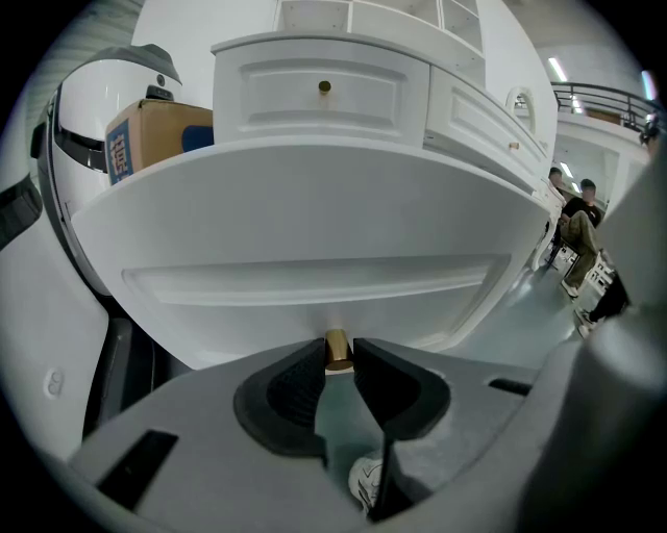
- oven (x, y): Not in view.
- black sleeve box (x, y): Not in the image.
